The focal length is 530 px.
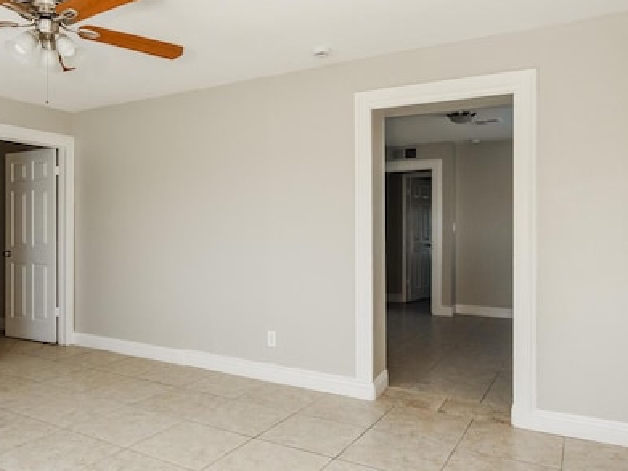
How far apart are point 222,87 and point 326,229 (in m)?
1.49

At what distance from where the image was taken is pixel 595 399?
10.2ft

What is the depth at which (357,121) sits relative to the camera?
3721 mm

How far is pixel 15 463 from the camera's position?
2.54 m

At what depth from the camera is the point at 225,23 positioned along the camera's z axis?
2.99m

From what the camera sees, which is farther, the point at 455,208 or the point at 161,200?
the point at 455,208

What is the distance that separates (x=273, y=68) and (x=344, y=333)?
6.55ft

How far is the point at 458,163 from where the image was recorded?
25.0 feet

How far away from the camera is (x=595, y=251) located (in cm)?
310

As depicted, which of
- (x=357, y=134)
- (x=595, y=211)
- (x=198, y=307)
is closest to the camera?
(x=595, y=211)

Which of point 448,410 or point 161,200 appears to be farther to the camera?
point 161,200

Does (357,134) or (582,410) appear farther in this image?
(357,134)

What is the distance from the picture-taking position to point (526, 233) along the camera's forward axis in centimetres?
324

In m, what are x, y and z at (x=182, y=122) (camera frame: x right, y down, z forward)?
(-1.14, -0.97, 4.45)

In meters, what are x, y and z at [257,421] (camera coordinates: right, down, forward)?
(-0.36, 1.16, 3.25)

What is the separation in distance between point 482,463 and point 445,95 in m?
2.15

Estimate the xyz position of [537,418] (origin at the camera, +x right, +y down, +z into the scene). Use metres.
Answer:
(1.29, 1.07, 3.24)

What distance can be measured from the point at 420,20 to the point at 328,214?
142cm

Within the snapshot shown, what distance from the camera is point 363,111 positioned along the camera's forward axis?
3700 millimetres

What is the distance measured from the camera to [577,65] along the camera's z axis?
314cm

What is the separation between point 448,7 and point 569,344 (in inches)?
78.6

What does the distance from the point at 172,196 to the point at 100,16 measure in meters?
1.91

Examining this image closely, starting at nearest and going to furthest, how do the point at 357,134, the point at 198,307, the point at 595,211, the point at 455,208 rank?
the point at 595,211
the point at 357,134
the point at 198,307
the point at 455,208
